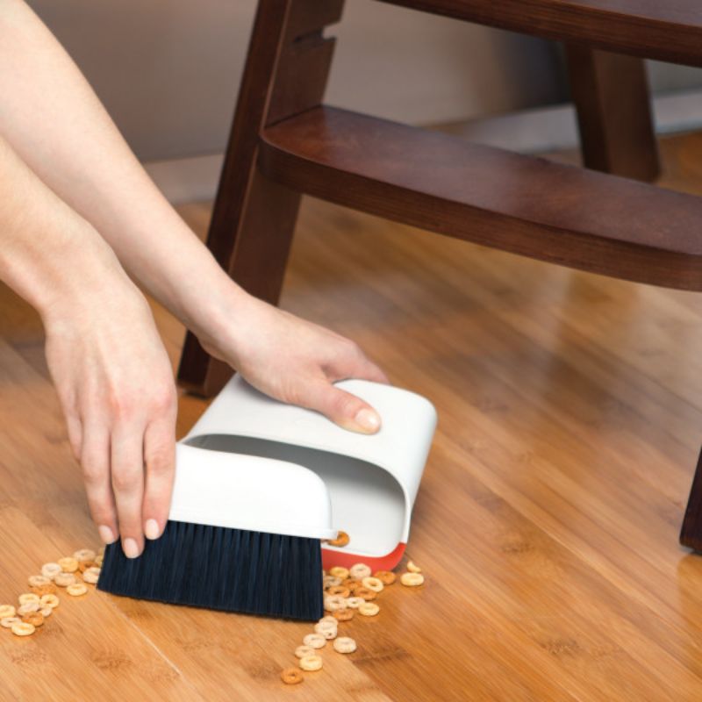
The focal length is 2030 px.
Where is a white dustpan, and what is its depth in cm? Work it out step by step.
Location: (308, 470)
Edge pixels: (176, 462), (419, 476)
Size in the image = sqrt((419 - 176)**2 + (476 - 462)**2) = 243 px
Actual size ~ 16.3 cm
Depth = focal length * actual size / size in the image = 2030 * 16.3 / 243 = 136.2 cm
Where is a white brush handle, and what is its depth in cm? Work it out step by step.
Location: (249, 494)
Edge pixels: (175, 478), (330, 512)
Size in the image = sqrt((330 - 175)**2 + (512 - 478)**2) = 159 px
Actual size ~ 10.0 cm
Depth = focal length * actual size / size in the image = 2030 * 10.0 / 159 = 127.7 cm
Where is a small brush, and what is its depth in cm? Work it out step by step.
Location: (231, 540)
Edge pixels: (101, 569), (329, 519)
Size in the image = sqrt((329 - 101)**2 + (569 - 519)**2) = 233 px
Actual size ~ 14.9 cm
Depth = focal length * actual size / size in the image = 2030 * 14.9 / 233 = 129.8 cm
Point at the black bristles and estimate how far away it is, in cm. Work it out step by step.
Location: (222, 570)
Edge pixels: (103, 563), (320, 577)
Size in the image = sqrt((320 - 103)**2 + (577 - 563)**2) = 217 px
Actual size ~ 14.0 cm
Depth = focal length * actual size / size in the image = 2030 * 14.0 / 217 = 131.0 cm
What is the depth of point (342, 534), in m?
1.387
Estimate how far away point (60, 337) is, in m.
1.259
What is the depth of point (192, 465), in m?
1.284
